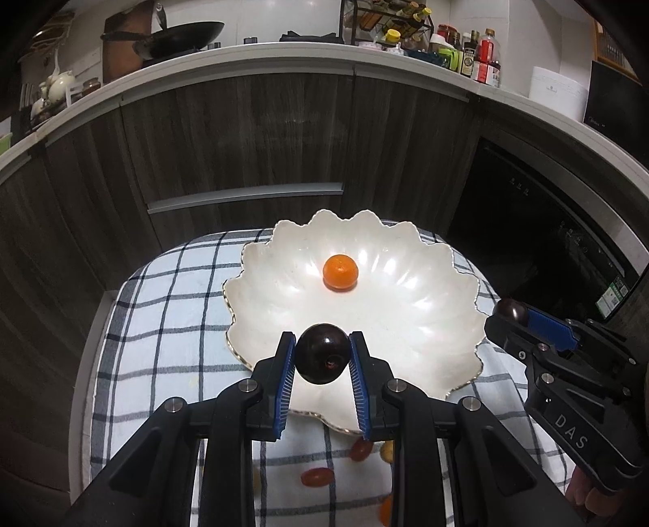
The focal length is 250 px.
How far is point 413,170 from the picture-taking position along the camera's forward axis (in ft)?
2.180

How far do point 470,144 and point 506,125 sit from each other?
159mm

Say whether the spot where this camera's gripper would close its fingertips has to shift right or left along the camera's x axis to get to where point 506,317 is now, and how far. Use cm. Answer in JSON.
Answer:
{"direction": "right", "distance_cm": 11.4}

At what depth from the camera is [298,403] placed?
0.184 metres

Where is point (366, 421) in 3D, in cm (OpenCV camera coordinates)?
(1.4, 4.4, 6.5)

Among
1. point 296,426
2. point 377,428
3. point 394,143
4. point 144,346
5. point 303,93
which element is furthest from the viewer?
point 394,143

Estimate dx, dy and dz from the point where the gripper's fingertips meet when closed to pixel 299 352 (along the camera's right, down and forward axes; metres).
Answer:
(-0.010, 0.000, -0.022)

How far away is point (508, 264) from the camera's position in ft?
1.786

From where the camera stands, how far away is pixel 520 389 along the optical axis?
0.213 metres

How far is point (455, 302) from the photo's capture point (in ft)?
0.895

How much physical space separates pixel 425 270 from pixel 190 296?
1.051ft

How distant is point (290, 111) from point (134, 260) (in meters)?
0.703

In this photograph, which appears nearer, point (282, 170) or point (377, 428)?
point (377, 428)

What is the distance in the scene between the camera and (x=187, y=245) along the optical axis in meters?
0.376

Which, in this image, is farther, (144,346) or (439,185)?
(439,185)

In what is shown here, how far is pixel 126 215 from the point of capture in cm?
57.7

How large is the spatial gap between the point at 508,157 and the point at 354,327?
61.2cm

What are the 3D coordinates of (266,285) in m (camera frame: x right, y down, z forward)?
(-0.066, 0.011, 0.293)

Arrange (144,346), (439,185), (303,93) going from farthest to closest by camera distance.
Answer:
(439,185)
(303,93)
(144,346)

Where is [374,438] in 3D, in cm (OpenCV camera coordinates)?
(1.6, 4.9, 6.2)

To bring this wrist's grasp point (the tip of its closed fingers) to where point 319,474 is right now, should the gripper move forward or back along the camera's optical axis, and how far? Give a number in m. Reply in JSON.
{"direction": "forward", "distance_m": 0.035}

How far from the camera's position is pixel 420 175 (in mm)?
679

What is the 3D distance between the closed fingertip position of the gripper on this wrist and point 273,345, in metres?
0.135

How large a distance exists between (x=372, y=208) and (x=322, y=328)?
69.6cm

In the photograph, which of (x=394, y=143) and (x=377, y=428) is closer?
(x=377, y=428)

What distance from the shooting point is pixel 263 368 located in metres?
0.088

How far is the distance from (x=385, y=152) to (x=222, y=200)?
469mm
